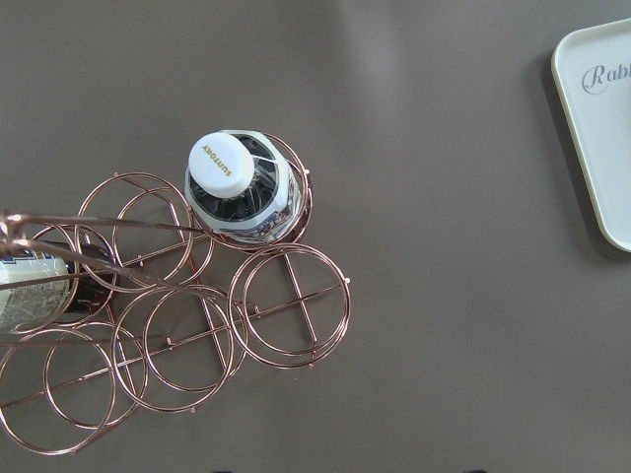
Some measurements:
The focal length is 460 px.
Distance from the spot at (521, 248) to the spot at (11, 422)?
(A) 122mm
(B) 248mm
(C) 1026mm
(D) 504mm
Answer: D
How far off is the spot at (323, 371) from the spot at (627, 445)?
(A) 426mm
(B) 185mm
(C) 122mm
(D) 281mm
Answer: D
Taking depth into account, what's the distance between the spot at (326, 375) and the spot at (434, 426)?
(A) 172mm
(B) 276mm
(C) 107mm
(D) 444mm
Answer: C
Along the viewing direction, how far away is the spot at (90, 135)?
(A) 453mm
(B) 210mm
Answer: A
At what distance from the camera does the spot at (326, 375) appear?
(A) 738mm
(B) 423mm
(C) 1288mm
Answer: B
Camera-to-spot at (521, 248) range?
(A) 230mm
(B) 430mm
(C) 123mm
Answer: B
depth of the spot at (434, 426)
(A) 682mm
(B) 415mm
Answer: B
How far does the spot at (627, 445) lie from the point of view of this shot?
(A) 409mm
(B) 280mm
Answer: A
